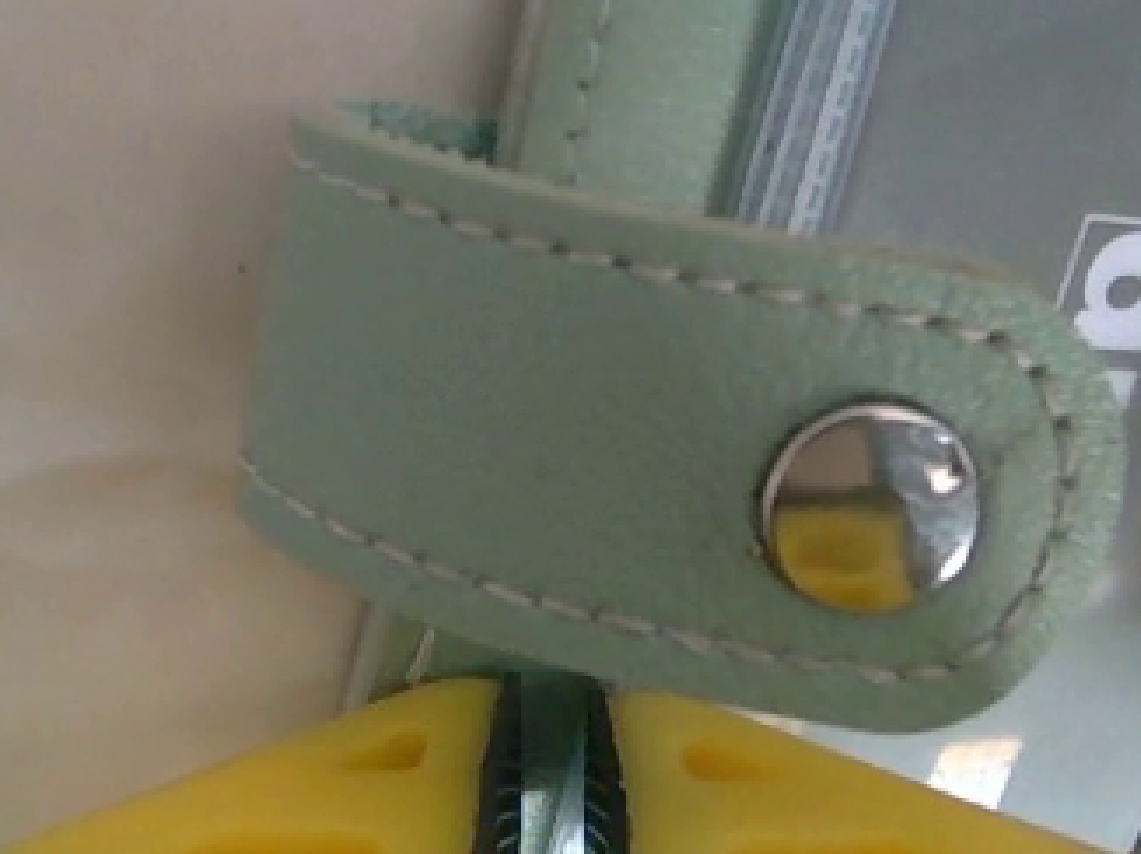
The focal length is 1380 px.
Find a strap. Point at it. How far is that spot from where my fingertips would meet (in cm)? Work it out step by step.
Where the fingertips would meet: pixel (559, 752), depth ≈ 9.4 cm
Strap: pixel (537, 386), depth ≈ 6.2 cm
Ahead = object depth − fingertip depth = 6.2 − 9.4 = -3.2 cm
Right of the fingertips ≈ -0.1 cm
Down from the fingertips ≈ -2.8 cm
Total distance = √(ahead² + right² + down²) = √((-3.2)² + (-0.1)² + (-2.8)²) = 4.3 cm
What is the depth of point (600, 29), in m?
0.078
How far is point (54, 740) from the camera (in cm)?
8.4
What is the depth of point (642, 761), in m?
0.078
